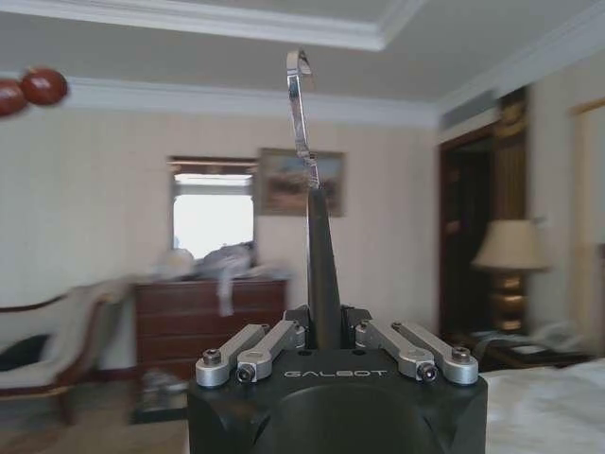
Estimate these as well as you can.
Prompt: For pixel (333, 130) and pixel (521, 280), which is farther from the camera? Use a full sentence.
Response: Of pixel (333, 130) and pixel (521, 280), the camera is farther from pixel (333, 130).

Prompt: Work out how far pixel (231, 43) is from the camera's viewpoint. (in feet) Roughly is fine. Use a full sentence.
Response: Along the camera's viewing axis, pixel (231, 43) is 8 feet out.

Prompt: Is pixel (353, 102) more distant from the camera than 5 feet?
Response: Yes

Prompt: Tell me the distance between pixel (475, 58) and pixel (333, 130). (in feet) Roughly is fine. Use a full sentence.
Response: Going straight from pixel (475, 58) to pixel (333, 130) covers 4 feet.

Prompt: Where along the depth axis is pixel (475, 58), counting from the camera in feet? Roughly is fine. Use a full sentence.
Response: The estimated depth of pixel (475, 58) from the camera is 9 feet.

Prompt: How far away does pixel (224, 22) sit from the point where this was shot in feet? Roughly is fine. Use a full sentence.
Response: Measured from the camera, pixel (224, 22) is 8 feet away.

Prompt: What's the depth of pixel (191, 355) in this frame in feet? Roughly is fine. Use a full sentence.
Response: From the viewpoint of this photo, pixel (191, 355) is 9 feet away.

